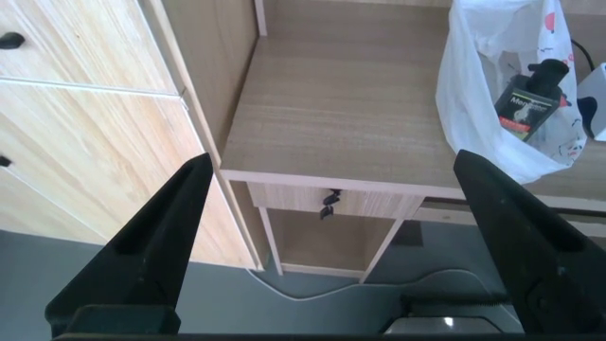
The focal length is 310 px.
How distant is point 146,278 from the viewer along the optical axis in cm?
8.0

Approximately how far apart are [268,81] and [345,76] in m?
0.136

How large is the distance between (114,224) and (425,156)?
2.515 ft

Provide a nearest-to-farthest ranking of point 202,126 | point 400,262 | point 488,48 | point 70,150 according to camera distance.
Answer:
point 202,126
point 70,150
point 488,48
point 400,262

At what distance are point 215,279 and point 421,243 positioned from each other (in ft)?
2.384

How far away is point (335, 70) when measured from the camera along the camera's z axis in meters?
0.572

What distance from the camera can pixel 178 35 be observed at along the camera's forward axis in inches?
13.40

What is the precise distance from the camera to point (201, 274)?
42.63 inches

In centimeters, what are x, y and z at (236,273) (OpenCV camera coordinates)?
(-21.5, 32.1, 107.8)

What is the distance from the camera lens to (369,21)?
0.662 metres

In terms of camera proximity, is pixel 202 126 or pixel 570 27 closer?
pixel 202 126

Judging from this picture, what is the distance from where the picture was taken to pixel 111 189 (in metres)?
0.638

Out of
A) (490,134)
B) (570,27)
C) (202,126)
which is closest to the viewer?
(490,134)

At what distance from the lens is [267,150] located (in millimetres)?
472

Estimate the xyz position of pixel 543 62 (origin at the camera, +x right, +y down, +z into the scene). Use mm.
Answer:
(294, -140, 380)

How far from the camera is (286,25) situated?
0.650 metres

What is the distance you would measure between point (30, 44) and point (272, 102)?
0.306m

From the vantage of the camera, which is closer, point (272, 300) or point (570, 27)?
point (570, 27)

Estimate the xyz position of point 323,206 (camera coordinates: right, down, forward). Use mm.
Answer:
(40, 50, 549)

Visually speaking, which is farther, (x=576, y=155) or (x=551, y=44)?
(x=551, y=44)

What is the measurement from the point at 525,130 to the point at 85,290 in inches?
20.89

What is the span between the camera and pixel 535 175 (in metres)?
0.384

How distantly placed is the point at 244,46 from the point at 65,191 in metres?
0.490
